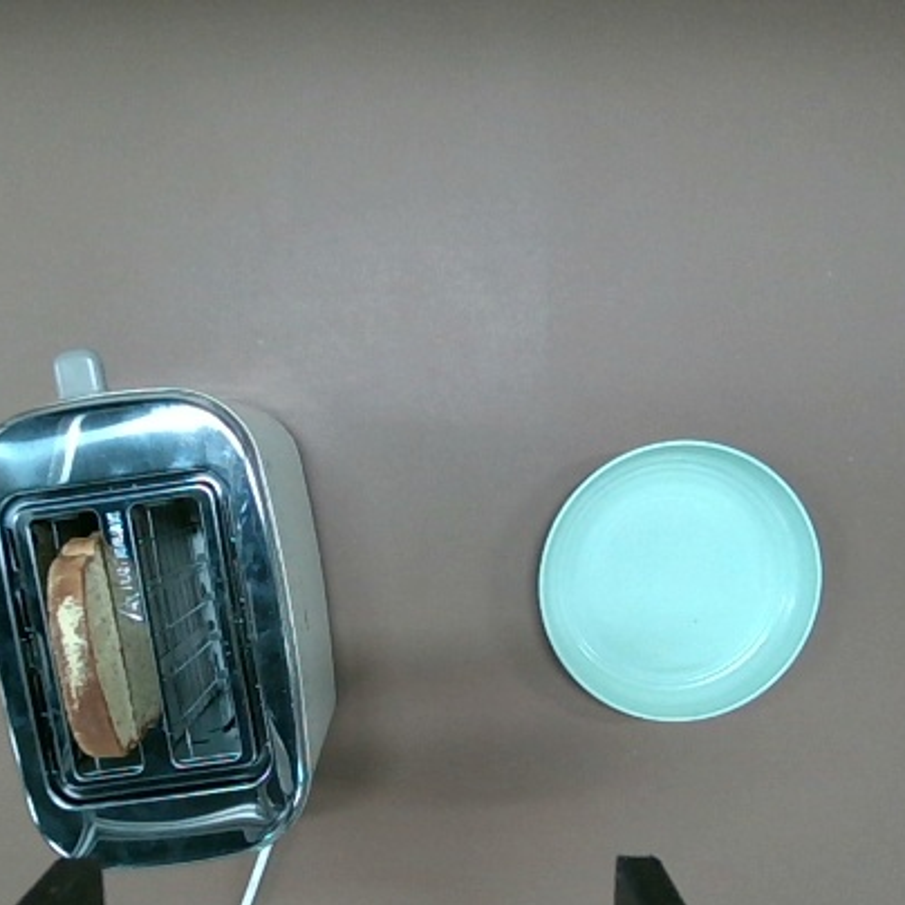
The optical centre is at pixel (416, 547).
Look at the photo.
Provide the 3D position vector of the toaster in the camera's frame, axes x right, y down, z forward, in cm. (-11.3, -3.3, 43.2)
